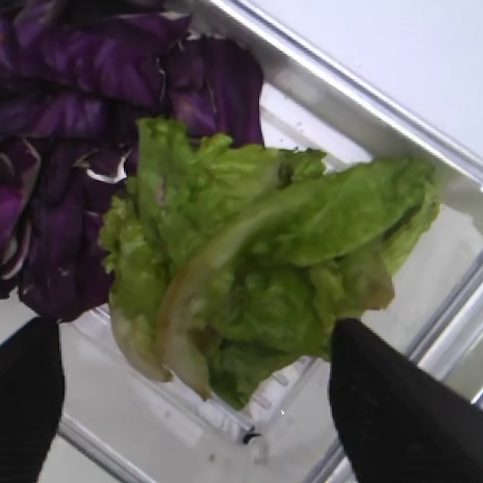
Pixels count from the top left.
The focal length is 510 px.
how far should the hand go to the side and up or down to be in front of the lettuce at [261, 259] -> Right 22 millimetres, up 1 millimetre
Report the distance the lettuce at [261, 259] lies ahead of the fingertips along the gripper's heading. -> 50 millimetres
